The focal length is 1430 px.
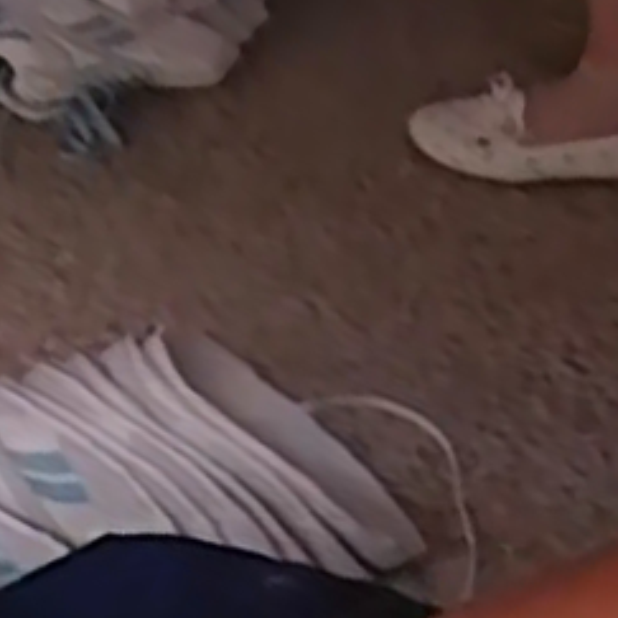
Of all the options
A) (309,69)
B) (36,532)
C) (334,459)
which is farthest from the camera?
(309,69)

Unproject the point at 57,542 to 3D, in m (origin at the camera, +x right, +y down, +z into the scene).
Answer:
(-0.148, 0.137, 0.864)

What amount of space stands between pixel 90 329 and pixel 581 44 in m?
0.50

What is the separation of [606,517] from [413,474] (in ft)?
0.45

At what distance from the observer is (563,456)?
103.6 centimetres

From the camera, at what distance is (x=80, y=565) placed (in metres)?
0.48

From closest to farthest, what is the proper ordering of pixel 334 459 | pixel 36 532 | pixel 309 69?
pixel 36 532 → pixel 334 459 → pixel 309 69

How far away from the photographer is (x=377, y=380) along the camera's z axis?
3.541ft

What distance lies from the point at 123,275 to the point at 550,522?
1.323ft

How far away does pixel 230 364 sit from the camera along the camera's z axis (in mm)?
1027

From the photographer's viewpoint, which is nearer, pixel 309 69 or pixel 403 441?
pixel 403 441

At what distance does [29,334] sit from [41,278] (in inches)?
2.47

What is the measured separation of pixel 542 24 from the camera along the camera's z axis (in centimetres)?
128.1

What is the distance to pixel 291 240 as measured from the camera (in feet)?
3.92

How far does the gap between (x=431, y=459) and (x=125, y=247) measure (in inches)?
12.98

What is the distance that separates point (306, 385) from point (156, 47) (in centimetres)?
37.4

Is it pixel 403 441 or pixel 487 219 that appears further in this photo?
pixel 487 219

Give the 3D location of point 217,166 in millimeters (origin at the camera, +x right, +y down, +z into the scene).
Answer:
(-80, -124, 1249)

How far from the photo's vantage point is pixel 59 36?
4.062ft

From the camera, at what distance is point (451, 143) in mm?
1229

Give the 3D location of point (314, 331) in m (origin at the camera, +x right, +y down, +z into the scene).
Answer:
(0.004, 0.017, 1.118)

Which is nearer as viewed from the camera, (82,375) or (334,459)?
(82,375)

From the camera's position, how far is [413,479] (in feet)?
3.35
